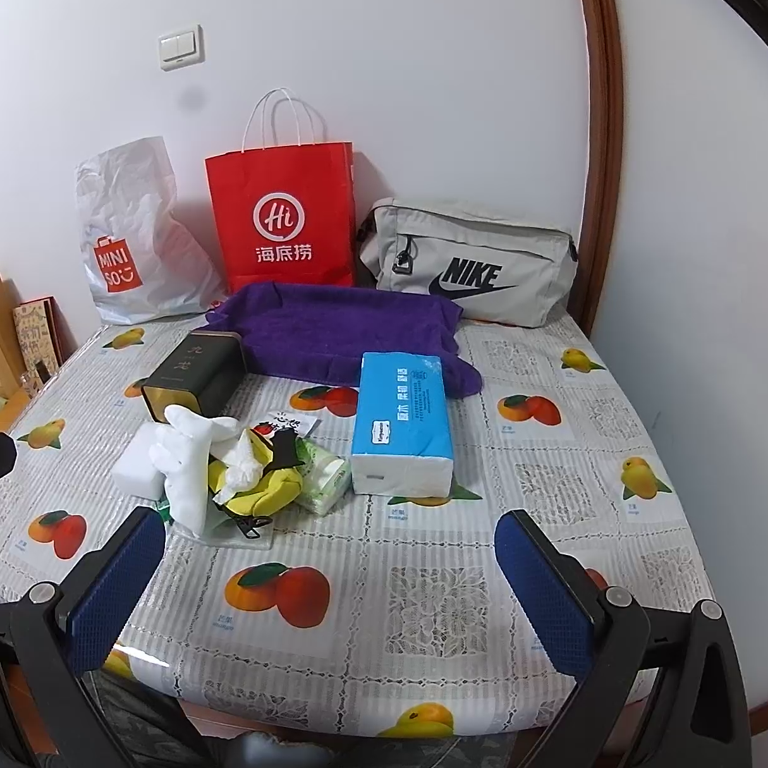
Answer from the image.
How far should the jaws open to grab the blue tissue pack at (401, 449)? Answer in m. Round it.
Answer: 0.08 meters
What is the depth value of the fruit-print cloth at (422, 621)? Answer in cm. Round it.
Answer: 25 centimeters
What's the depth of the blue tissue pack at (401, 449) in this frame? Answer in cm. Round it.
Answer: 32 centimeters
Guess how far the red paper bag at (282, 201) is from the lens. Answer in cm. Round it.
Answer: 56 centimeters
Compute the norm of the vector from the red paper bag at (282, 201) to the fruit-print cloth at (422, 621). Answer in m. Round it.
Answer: 0.59 meters
